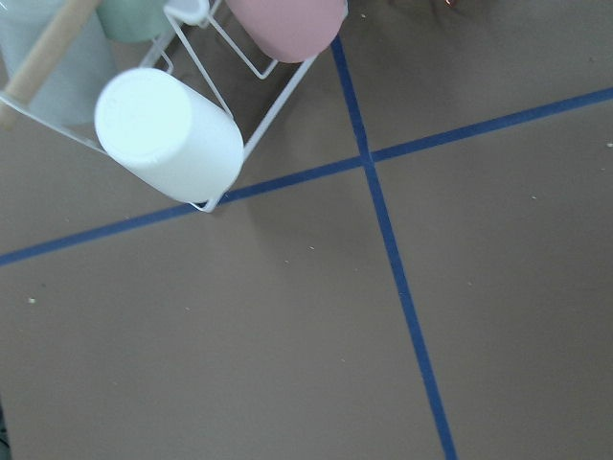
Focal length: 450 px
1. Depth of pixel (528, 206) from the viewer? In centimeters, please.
38.1 cm
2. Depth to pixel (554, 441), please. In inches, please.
14.0 in
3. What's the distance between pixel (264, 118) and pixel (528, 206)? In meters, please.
0.251 m
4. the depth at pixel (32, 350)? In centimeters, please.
45.8 cm
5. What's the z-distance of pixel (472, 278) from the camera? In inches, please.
15.1 in
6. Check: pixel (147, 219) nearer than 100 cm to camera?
yes
